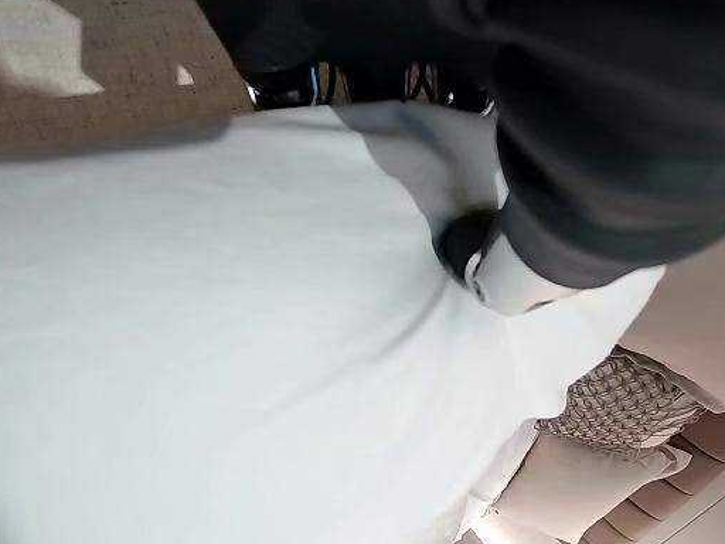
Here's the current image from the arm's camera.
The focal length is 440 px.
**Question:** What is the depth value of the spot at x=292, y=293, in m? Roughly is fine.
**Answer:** Somewhere near 0.12 m.

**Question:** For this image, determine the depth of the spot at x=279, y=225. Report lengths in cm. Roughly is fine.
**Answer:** That's 12 cm.

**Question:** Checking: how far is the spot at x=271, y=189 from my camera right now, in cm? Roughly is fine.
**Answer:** The camera is 12 cm from the spot at x=271, y=189.

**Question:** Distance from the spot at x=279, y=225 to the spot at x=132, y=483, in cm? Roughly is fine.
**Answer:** They're about 7 cm apart.

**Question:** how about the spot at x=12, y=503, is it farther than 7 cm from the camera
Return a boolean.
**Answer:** True

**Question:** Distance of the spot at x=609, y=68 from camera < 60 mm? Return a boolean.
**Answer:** False

